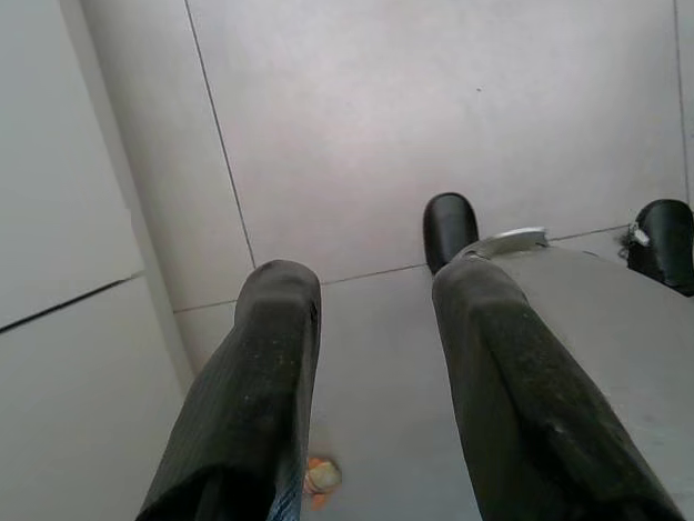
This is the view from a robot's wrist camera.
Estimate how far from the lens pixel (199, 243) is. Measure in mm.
In camera coordinates, pixel (199, 243) has a depth of 657 mm.
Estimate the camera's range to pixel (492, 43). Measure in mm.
The camera depth at pixel (492, 43) is 574 mm.
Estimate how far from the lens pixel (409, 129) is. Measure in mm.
Along the camera's viewing axis, pixel (409, 129) is 599 mm out.
